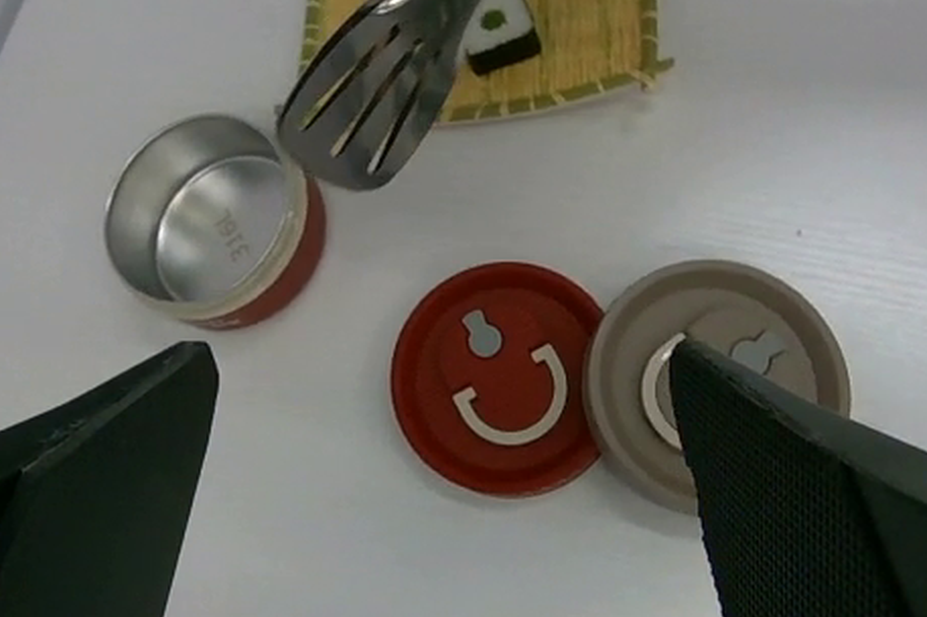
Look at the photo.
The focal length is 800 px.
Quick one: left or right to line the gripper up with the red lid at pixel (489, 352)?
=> right
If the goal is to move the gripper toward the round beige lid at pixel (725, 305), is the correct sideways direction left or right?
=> right
